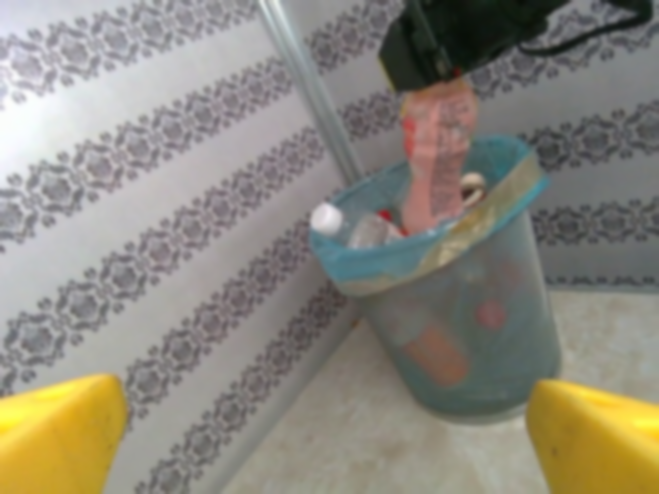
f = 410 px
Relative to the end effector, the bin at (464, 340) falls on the right.
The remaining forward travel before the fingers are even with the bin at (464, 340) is 28.3 centimeters.
